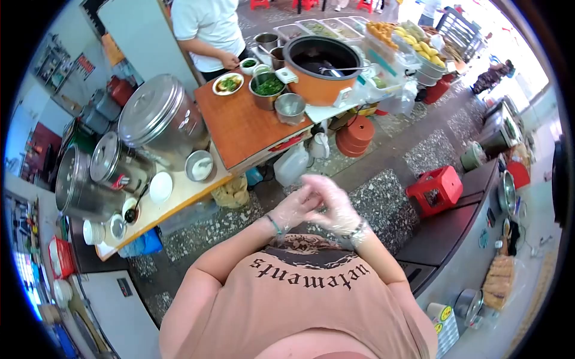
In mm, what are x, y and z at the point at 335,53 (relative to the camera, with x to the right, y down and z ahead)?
(255, -684, 773)

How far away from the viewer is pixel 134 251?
3.770 ft

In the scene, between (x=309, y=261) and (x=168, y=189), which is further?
(x=168, y=189)

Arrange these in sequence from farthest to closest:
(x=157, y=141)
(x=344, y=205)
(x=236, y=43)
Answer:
(x=236, y=43) → (x=157, y=141) → (x=344, y=205)

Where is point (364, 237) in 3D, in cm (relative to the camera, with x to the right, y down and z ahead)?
(15.4, 10.9, 33.4)

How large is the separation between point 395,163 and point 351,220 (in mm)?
1608

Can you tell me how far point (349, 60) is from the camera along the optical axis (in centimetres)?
79.1

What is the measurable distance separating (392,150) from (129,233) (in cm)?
228.4

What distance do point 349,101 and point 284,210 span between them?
0.72 m

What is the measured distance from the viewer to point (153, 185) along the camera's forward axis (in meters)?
0.83

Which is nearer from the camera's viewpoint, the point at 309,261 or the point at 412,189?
the point at 309,261

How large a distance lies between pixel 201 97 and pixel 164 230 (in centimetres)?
117.9

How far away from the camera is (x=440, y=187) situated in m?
1.20

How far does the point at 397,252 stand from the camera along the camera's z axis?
1.34 m

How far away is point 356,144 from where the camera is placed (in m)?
1.38

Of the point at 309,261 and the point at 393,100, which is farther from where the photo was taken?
the point at 393,100

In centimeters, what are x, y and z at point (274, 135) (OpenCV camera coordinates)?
(-5.9, -21.5, 82.4)

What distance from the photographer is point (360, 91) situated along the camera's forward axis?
0.80m

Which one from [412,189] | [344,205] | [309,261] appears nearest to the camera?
[309,261]

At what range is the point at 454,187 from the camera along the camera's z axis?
1.04 metres

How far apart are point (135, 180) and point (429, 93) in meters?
3.11

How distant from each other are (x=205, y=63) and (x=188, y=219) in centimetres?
120.0

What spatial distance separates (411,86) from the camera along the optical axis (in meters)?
0.87
